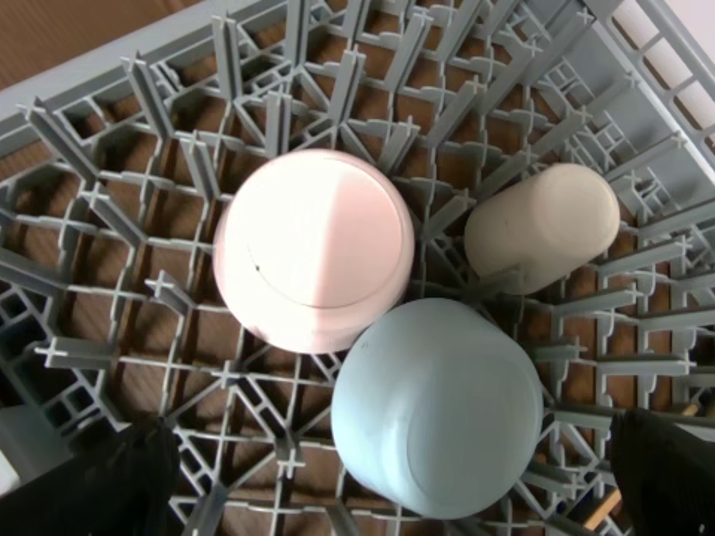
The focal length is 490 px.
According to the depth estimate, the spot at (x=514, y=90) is 39.2 centimeters from the camera.
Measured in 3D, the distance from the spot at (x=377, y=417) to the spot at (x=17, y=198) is 26.2 centimeters.
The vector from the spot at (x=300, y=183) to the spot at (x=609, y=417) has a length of 23.5 centimeters.
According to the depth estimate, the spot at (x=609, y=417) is 29.1 centimeters from the camera.
